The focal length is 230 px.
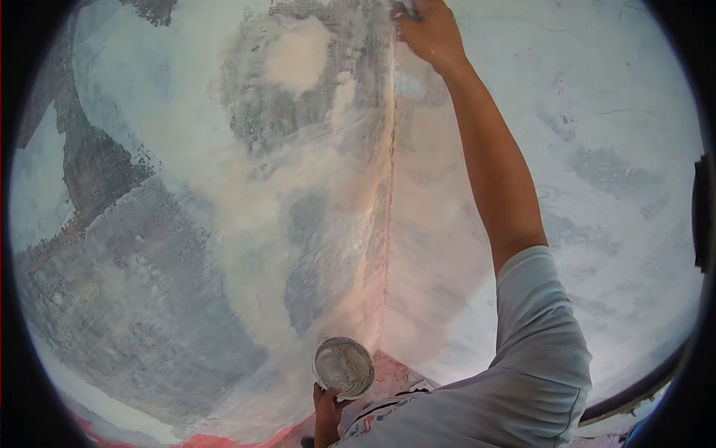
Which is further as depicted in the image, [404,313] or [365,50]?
[404,313]

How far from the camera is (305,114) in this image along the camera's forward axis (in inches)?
11.46

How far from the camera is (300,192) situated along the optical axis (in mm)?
344

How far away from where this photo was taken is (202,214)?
0.721 ft

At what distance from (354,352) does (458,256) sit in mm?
402

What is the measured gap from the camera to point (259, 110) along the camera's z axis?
0.755ft

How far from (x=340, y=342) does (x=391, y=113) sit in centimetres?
60.9

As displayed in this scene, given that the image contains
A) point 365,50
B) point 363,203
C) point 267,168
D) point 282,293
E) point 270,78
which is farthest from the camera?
point 363,203

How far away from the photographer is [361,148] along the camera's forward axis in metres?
0.435

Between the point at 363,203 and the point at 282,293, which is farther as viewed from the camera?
the point at 363,203

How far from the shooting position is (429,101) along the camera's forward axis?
0.403 meters

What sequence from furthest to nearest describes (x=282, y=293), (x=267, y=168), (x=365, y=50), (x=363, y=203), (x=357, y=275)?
(x=357, y=275)
(x=363, y=203)
(x=282, y=293)
(x=365, y=50)
(x=267, y=168)

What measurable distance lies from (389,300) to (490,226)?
698mm

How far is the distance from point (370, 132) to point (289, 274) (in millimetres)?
314

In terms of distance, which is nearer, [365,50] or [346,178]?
[365,50]

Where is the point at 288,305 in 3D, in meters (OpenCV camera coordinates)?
(-0.148, 0.186, 0.426)

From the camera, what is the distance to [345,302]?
0.651m

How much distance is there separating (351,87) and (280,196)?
21.2 centimetres

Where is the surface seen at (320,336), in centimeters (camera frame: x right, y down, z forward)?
(-11.8, 35.6, 59.7)

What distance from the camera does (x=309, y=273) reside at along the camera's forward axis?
45.5 cm

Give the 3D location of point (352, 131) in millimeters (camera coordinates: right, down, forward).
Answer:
(-15, -147, 389)

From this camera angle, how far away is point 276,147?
0.276 metres

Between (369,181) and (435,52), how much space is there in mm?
324
